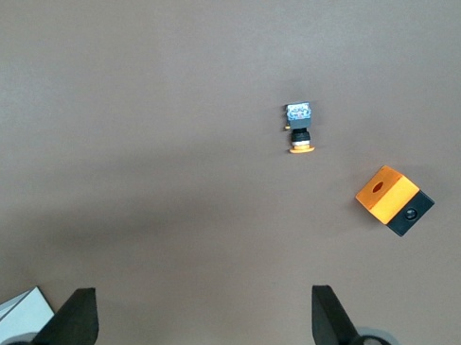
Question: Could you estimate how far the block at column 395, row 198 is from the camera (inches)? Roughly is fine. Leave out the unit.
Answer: 21

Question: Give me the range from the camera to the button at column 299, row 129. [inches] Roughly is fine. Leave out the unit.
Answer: 23

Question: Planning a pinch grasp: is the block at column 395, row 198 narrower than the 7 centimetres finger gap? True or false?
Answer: False.

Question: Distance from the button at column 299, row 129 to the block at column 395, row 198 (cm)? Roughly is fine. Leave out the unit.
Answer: 17

